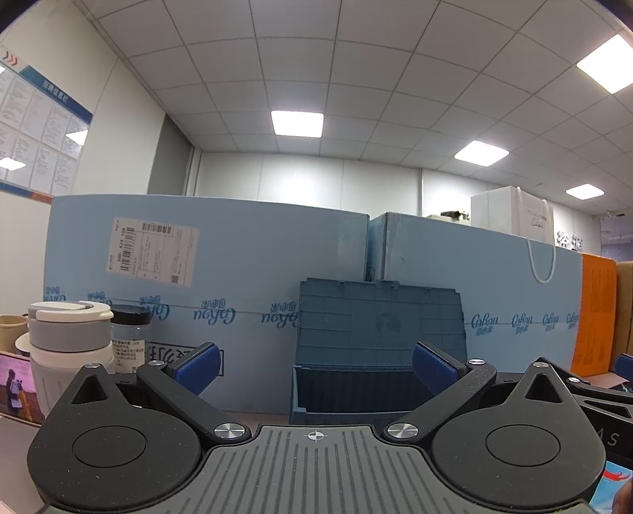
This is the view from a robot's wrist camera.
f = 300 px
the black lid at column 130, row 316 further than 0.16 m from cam Yes
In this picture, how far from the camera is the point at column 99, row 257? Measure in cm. The point at column 99, row 257 sits about 31.2 cm away.
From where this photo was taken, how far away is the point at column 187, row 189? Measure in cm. 365.0 cm or so.
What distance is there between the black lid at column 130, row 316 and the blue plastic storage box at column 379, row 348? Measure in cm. The distance is about 26.9 cm.
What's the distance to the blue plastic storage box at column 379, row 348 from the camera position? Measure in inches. Its depth is about 12.1 in.
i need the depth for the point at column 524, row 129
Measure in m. It's about 2.284 m away.
